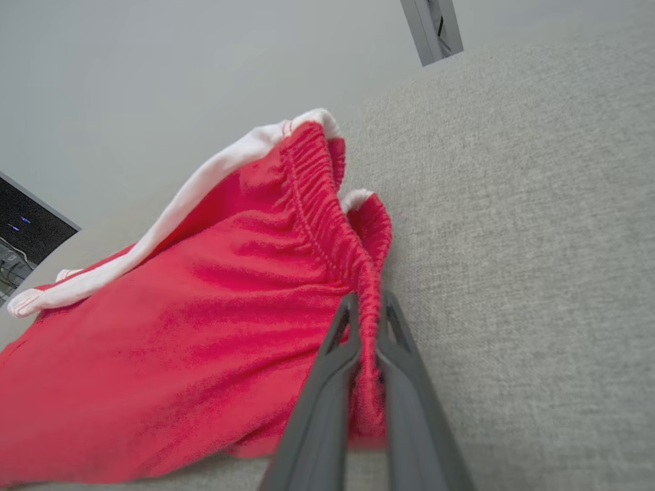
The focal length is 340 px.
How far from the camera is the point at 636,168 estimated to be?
0.345ft

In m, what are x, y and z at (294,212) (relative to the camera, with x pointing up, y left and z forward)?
(0.013, 0.013, 0.139)

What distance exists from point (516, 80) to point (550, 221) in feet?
0.37

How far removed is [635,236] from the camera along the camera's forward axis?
0.09m

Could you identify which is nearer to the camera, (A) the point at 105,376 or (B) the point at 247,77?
(A) the point at 105,376

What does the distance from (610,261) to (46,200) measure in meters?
1.15

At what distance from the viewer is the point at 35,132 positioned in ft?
2.49

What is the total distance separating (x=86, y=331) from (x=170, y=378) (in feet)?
0.28

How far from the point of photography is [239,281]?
14.9cm

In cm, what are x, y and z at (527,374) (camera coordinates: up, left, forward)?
(-3.5, -5.4, 8.3)

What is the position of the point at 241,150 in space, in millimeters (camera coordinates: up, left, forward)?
(40, 36, 152)

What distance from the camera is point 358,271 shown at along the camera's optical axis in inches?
4.41

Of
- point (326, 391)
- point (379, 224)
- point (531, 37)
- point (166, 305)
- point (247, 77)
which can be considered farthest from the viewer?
point (247, 77)

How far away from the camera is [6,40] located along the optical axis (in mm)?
621

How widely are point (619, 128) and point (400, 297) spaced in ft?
0.35

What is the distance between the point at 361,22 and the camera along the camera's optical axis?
515 mm

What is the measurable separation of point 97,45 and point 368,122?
0.60m

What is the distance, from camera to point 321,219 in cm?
12.8

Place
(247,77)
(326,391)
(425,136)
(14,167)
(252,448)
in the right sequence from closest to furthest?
(326,391)
(252,448)
(425,136)
(247,77)
(14,167)

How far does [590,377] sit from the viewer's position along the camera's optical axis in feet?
0.25

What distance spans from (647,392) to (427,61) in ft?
1.90

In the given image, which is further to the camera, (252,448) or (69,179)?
(69,179)
